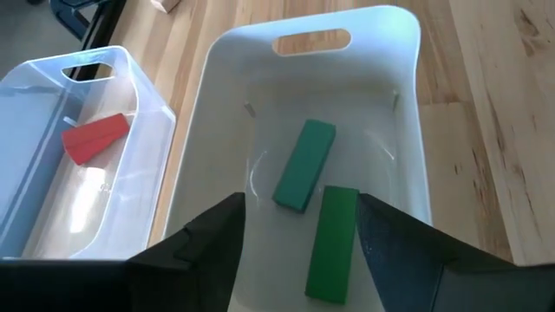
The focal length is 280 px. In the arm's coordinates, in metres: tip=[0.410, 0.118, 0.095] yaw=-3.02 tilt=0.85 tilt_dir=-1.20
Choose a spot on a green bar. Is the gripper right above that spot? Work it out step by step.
Green bar: pixel (326, 289)
Spot straight below the gripper: (333, 246)
Offset right in the picture ≈ -0.007 m
Offset up in the picture ≈ -0.026 m
Picture right, in the arm's axes = (cos(yaw), sin(yaw)) = (cos(-3.02), sin(-3.02)) = (-0.993, -0.121)
Picture up, in the arm's axes = (-sin(yaw), cos(yaw)) = (0.121, -0.993)
Move = offset right × picture right + offset up × picture up = -0.007 × (-0.993, -0.121) + (-0.026) × (0.121, -0.993) = (0.004, 0.027) m
Target = tip + move = (0.410, 0.118) + (0.004, 0.027) = (0.414, 0.145) m
Length of the move = √(0.004² + 0.027²) = 0.027 m
Lined up (within 0.02 m)? 0.027 ≥ 0.02, so no
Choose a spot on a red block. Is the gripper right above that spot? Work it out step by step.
Red block: pixel (88, 139)
Spot straight below the gripper: (333, 246)
Offset right in the picture ≈ -0.241 m
Offset up in the picture ≈ 0.116 m
Picture right, in the arm's axes = (cos(yaw), sin(yaw)) = (cos(-3.02), sin(-3.02)) = (-0.993, -0.121)
Picture up, in the arm's axes = (-sin(yaw), cos(yaw)) = (0.121, -0.993)
Move = offset right × picture right + offset up × picture up = -0.241 × (-0.993, -0.121) + 0.116 × (0.121, -0.993) = (0.253, -0.086) m
Target = tip + move = (0.410, 0.118) + (0.253, -0.086) = (0.663, 0.032) m
Length of the move = √(0.253² + (-0.086)²) = 0.267 m
Lined up (within 0.02 m)? 0.267 ≥ 0.02, so no
